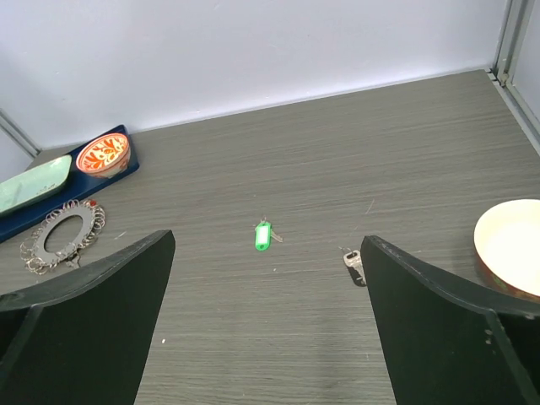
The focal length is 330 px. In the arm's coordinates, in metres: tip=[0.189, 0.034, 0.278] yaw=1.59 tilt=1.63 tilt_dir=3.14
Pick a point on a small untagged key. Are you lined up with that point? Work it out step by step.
Small untagged key: pixel (351, 256)
Spot straight below the gripper: (343, 392)
Error right in the picture ≈ 0.033 m
Error up in the picture ≈ 0.154 m
Picture right, in the arm's axes = (cos(yaw), sin(yaw)) = (cos(1.59), sin(1.59)) = (-0.019, 1.000)
Picture up, in the arm's axes = (-sin(yaw), cos(yaw)) = (-1.000, -0.019)
Move = error right · picture right + error up · picture up = 0.033 · (-0.019, 1.000) + 0.154 · (-1.000, -0.019) = (-0.155, 0.030) m
Goal = tip + move = (0.189, 0.034) + (-0.155, 0.030) = (0.034, 0.064) m
Distance to move = √((-0.155)² + 0.030²) = 0.158 m
Lined up (within 0.02 m)? 0.158 ≥ 0.02, so no
